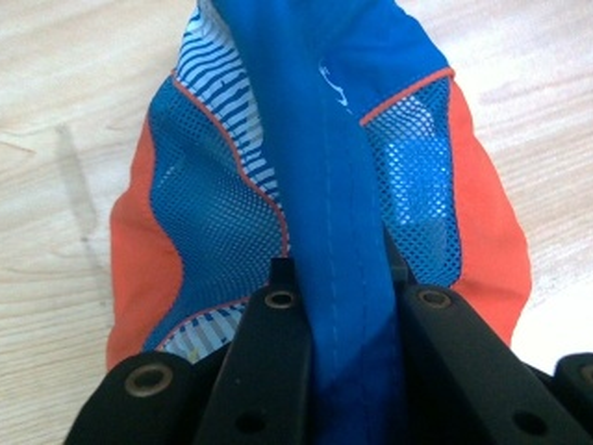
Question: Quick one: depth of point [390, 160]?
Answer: 116 millimetres.

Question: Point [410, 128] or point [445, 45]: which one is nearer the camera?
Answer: Point [410, 128].

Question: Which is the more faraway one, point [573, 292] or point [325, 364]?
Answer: Point [573, 292].

